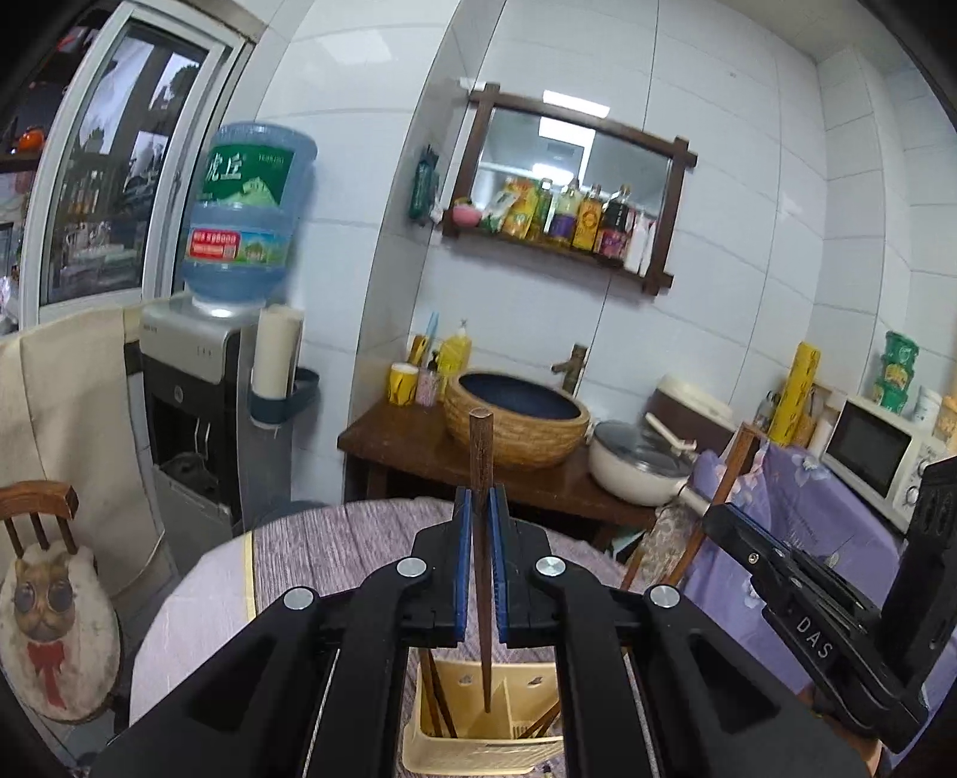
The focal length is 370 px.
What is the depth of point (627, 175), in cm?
95.3
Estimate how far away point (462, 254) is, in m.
1.094
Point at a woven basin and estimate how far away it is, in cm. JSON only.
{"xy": [539, 422], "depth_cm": 78.6}
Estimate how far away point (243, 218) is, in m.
0.527
